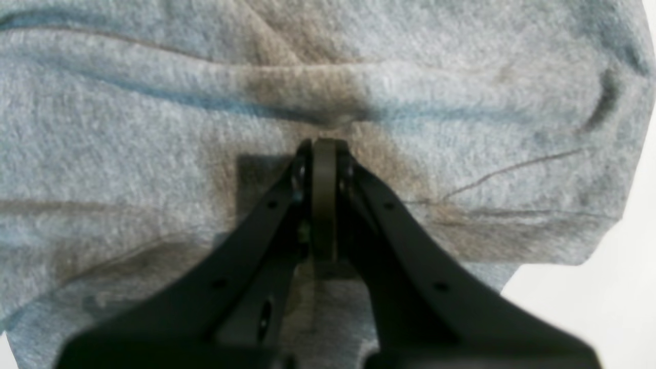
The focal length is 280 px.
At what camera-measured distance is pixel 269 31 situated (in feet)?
0.33

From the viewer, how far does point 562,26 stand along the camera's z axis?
0.11m

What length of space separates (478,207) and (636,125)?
77mm

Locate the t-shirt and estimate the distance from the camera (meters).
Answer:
[154,128], 0.102 meters

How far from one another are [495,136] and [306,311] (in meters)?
0.10

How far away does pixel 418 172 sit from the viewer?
109 millimetres

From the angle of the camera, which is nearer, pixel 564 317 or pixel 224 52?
pixel 224 52

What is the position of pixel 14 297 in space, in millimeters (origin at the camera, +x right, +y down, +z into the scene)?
(-121, 43, 105)

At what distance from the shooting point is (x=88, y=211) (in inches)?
4.14

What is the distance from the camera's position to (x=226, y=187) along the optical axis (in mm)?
108

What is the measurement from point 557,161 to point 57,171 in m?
0.19

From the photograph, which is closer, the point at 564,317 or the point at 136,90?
the point at 136,90

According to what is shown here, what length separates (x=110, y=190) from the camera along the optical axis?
10.5 cm

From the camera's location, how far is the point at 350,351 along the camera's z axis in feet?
0.39

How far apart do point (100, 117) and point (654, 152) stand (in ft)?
0.73

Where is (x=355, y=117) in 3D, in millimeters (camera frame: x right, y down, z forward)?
(10, -25, 105)

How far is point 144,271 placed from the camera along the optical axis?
0.353 feet
